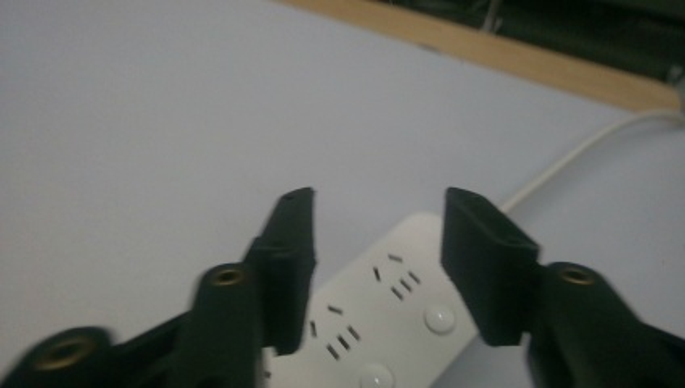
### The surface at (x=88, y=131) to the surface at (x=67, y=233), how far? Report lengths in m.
Estimated: 0.099 m.

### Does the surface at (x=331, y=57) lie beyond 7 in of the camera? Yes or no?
yes

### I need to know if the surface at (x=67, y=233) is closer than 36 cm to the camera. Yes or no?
yes

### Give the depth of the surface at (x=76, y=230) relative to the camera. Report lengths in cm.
23.1 cm from the camera.

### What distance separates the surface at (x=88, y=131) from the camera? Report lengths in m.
Roughly 0.286 m.

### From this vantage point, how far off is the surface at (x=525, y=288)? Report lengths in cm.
Its depth is about 7.3 cm.

